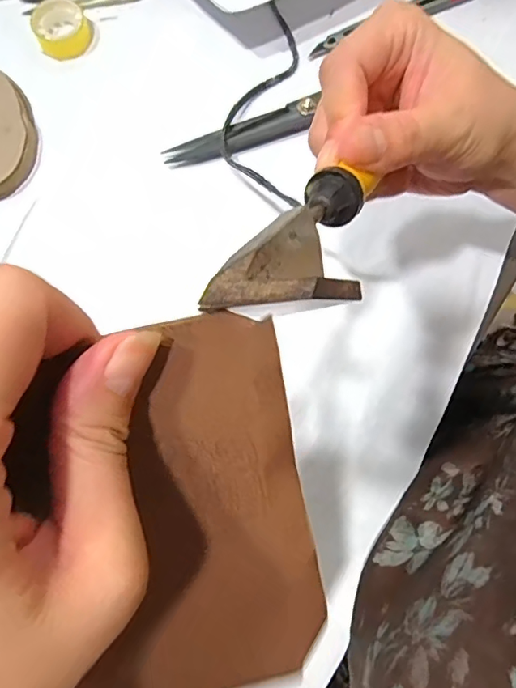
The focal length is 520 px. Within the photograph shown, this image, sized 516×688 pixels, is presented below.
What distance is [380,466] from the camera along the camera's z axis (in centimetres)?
34.8

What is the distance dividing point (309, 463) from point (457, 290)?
0.165m

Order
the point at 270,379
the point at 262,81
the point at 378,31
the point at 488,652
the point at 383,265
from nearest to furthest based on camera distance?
the point at 270,379
the point at 488,652
the point at 378,31
the point at 383,265
the point at 262,81

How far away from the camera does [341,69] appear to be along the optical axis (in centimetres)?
20.6

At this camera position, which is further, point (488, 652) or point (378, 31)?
point (378, 31)

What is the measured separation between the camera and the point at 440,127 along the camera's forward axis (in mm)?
207

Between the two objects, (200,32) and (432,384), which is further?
(200,32)

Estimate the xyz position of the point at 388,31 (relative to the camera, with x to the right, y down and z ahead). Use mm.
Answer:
(53, -127, 216)

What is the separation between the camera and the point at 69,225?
399 millimetres

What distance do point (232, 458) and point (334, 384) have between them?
0.220 m

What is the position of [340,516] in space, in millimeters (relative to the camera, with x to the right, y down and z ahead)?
(56, 116, 338)

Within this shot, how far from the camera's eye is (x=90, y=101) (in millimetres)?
437

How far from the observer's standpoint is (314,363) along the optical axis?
0.370 m

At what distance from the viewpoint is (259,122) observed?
0.416 metres

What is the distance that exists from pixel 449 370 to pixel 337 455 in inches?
3.86

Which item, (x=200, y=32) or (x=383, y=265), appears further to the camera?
(x=200, y=32)

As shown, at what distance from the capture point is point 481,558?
0.222m

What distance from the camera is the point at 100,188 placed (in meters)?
0.412

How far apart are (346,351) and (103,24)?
1.144ft

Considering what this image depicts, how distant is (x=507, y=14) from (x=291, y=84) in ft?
0.626

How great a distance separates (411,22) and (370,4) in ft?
0.954

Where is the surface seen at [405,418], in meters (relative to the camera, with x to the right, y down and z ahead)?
(0.102, 0.052, 0.353)

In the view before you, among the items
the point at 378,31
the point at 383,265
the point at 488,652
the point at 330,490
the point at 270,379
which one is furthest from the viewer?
the point at 383,265
